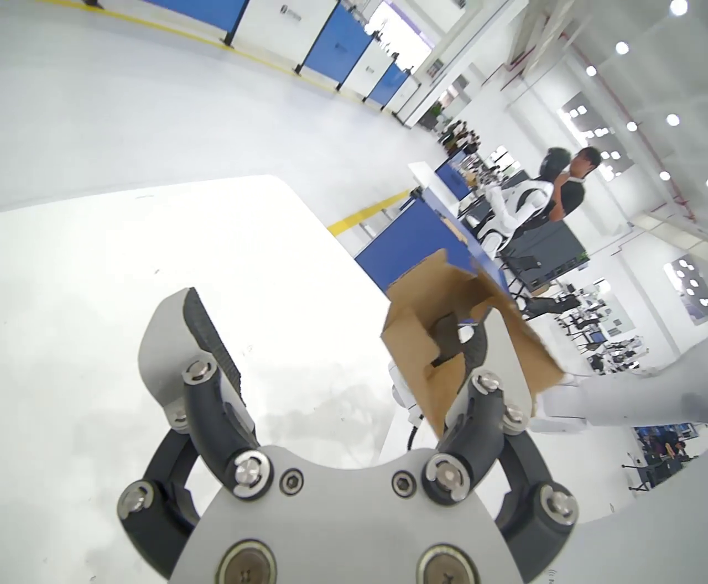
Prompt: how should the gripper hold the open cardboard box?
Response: gently, so it doesn't get crushed

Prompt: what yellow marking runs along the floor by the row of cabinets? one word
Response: line

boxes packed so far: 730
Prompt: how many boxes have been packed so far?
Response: 730 boxes

Prompt: Depth difference? the point at (297, 48) vs. the point at (362, 366).
Response: 2.95 metres.

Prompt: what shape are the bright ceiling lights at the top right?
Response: small and round

Prompt: Camera distance of the desk at (167, 233)?
Response: 0.41 metres.

Prompt: From the viewpoint of this shot, is the box at (413, 345) under 0.076 metres away? Answer yes or no.
Response: No.

